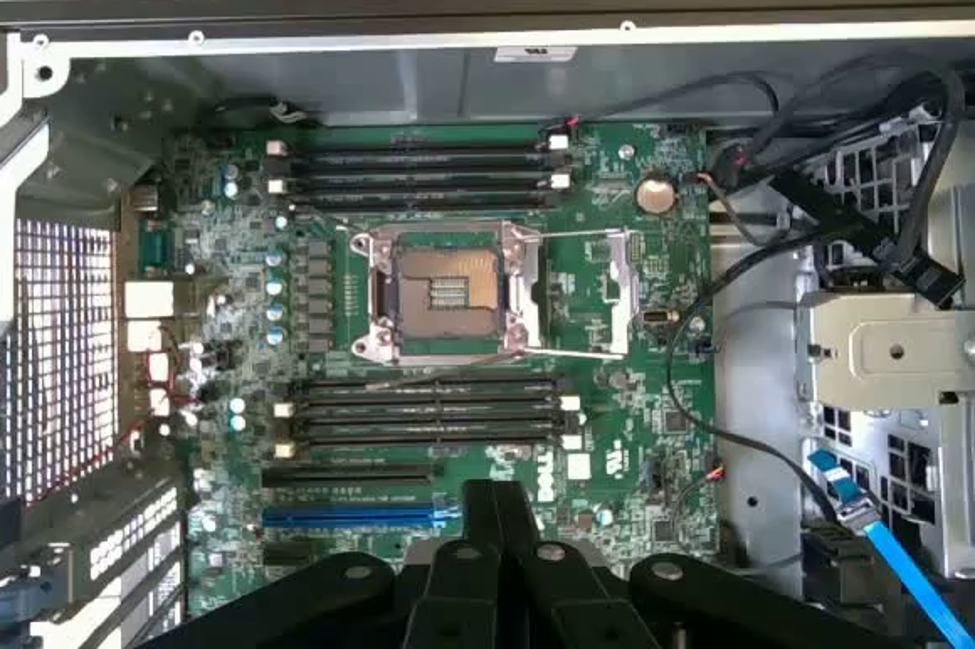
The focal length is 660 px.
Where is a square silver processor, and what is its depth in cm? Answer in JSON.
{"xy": [453, 295], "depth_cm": 35.7}
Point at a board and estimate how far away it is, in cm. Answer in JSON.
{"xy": [606, 493], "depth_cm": 35.4}
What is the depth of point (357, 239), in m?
0.359
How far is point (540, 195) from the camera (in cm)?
35.7
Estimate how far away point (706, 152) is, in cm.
36.1
